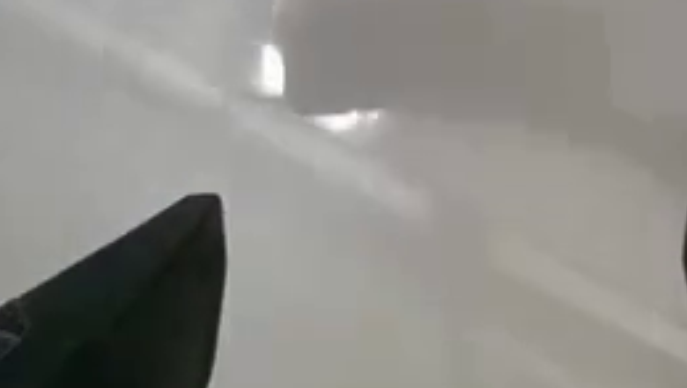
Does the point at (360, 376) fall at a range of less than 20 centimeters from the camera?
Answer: no
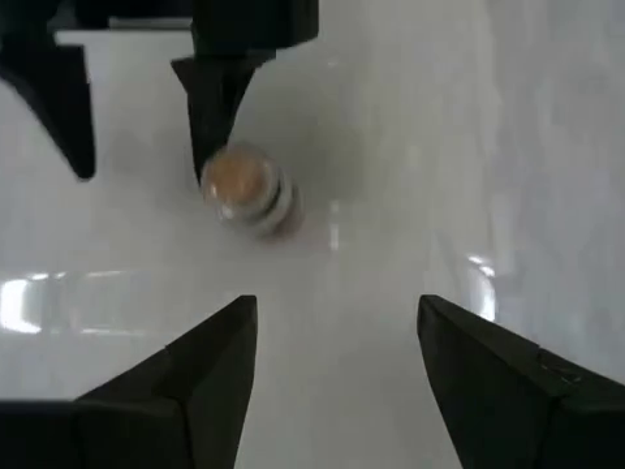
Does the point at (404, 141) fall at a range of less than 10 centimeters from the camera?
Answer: no
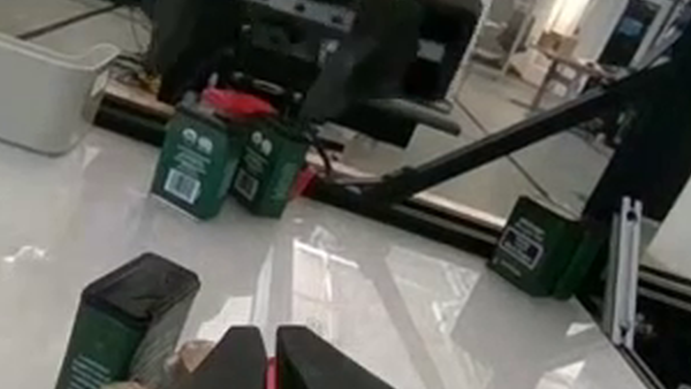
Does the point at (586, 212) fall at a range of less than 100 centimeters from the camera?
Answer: yes
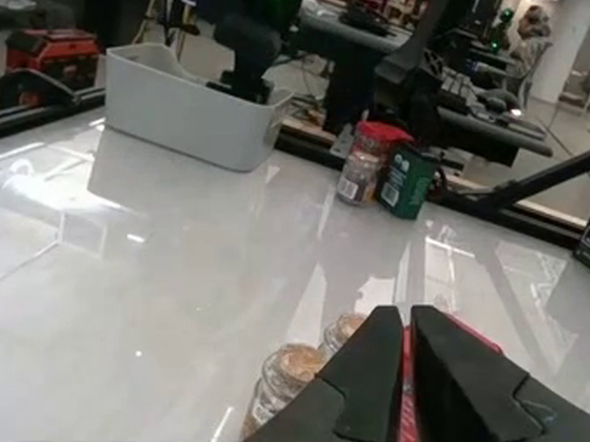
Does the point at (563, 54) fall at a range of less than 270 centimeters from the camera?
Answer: no
